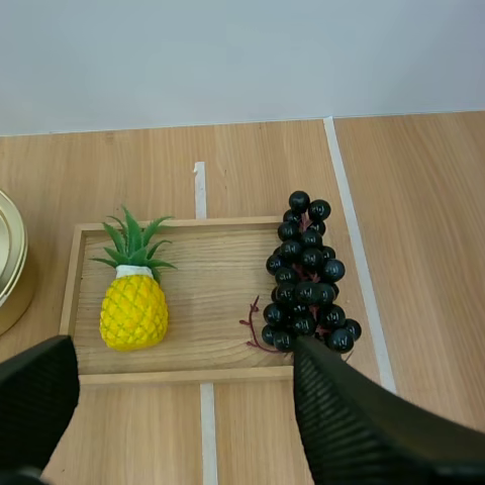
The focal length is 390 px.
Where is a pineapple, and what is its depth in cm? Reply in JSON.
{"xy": [135, 308], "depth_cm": 32.0}
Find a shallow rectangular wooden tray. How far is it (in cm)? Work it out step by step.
Position in the image: (220, 255)
Edge pixels: (170, 221), (177, 381)
Apparent span = √((177 − 170)² + (381 − 221)²) = 160 px
Real span ≈ 15.5 cm
Distance from the camera = focal length × real span / apparent span = 390 × 15.5 / 160 = 37.8 cm
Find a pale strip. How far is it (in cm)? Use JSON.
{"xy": [364, 270], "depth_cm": 40.2}
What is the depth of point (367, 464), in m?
0.067
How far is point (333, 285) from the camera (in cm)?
35.1
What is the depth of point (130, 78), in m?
0.423
